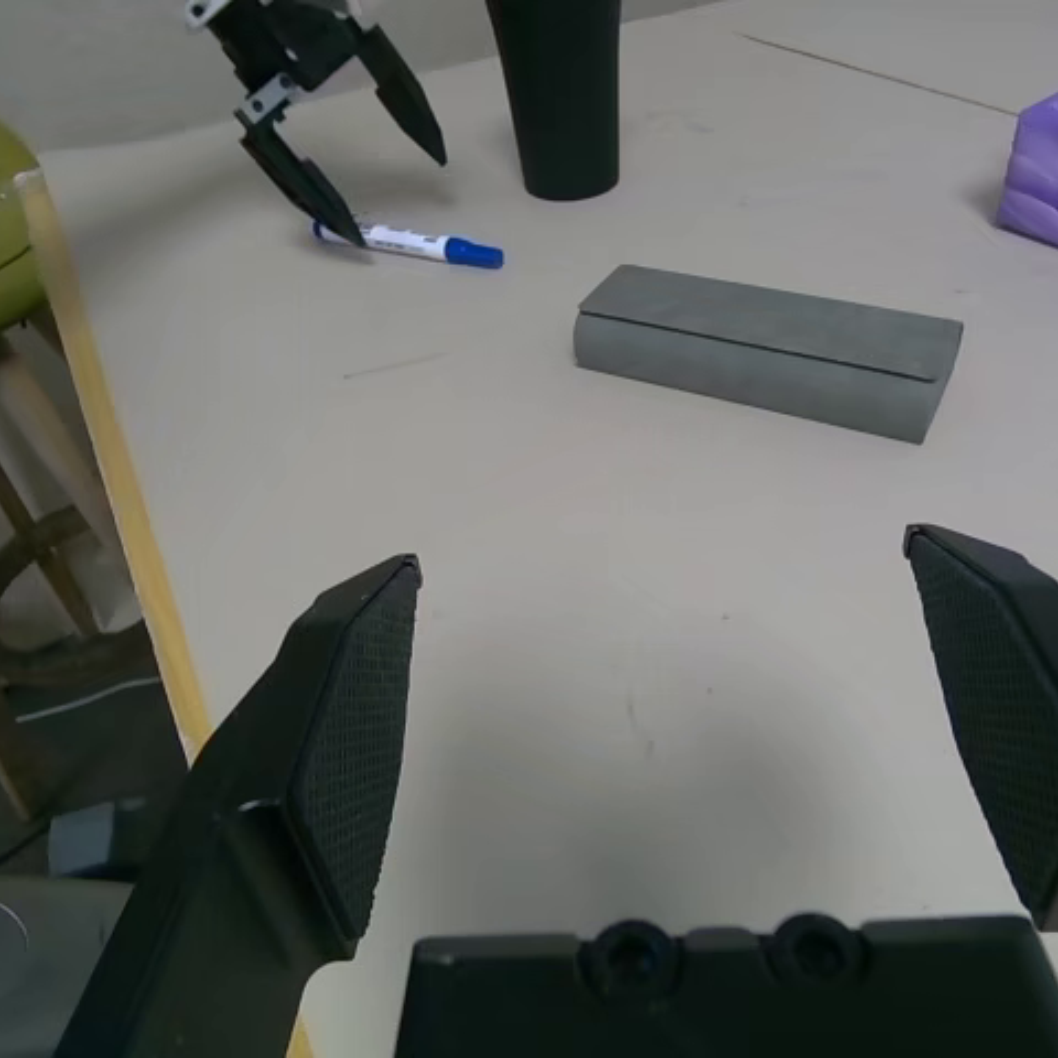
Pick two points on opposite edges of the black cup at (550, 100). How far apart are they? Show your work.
True size ≈ 6.3 cm
Opposite edges: (510, 100), (616, 100)
Size in the image = 616 - 510 = 106 px
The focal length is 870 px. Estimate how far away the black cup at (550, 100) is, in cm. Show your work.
Distance from the camera = focal length × true size / size in the image = 870 × 6.3 / 106 = 51.7 cm
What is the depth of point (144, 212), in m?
0.578
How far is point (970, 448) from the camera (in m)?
0.333
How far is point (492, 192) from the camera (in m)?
0.560
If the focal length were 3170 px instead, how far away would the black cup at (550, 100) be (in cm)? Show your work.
Distance from the camera = focal length × true size / size in the image = 3170 × 6.3 / 106 = 188.4 cm
